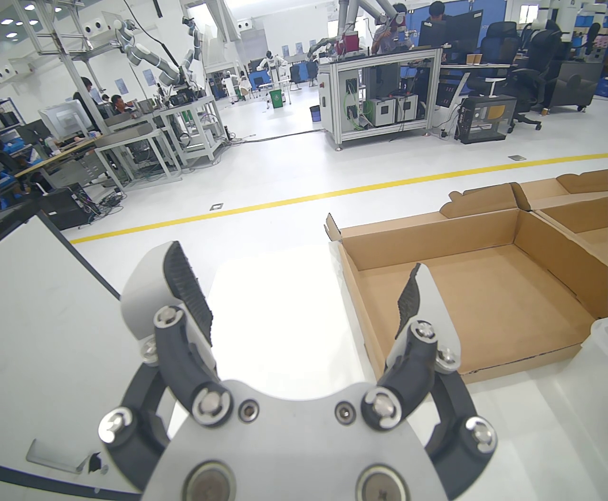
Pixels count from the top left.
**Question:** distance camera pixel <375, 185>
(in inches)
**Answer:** 81.8 inches

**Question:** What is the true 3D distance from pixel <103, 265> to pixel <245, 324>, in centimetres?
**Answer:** 218.5 centimetres

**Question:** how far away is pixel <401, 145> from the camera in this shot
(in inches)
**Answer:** 105.6 inches

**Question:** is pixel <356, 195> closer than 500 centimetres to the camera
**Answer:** yes

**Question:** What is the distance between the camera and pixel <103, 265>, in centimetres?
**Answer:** 187.5 centimetres

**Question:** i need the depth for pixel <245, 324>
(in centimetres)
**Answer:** 36.2 centimetres

